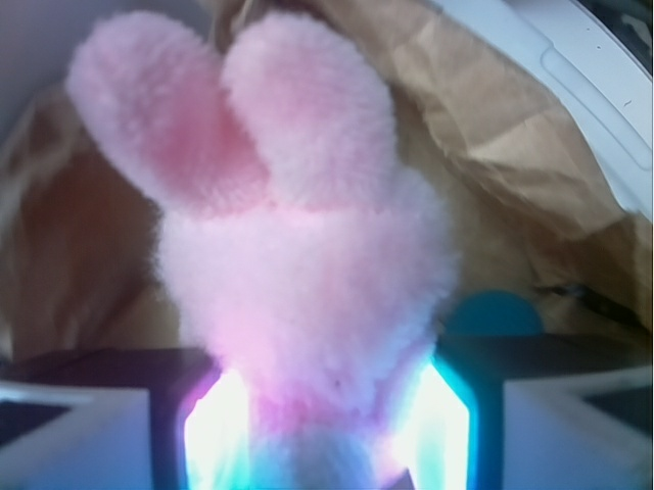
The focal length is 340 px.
The spot at (80, 245) sits 16.9 cm from the camera.
As far as I can tell, the spot at (608, 119) is 16.5 cm from the camera.
Checking the spot at (21, 172) against the spot at (611, 208), the one with less depth is the spot at (611, 208).
The depth of the spot at (599, 139) is 16.6 cm.
Weighing the spot at (564, 223) against the spot at (99, 222) for camera distance, the nearer is the spot at (564, 223).
The vector from the spot at (608, 119) to the spot at (564, 223) has a length of 14.1 cm.
